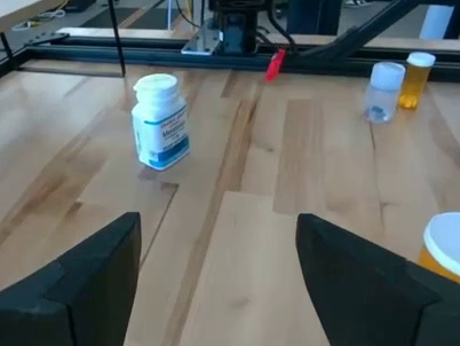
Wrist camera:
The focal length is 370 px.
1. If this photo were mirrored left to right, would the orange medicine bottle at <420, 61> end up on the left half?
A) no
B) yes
B
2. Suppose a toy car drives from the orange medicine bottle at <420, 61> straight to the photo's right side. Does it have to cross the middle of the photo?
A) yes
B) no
B
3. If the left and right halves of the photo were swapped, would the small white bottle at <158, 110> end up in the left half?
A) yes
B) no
B
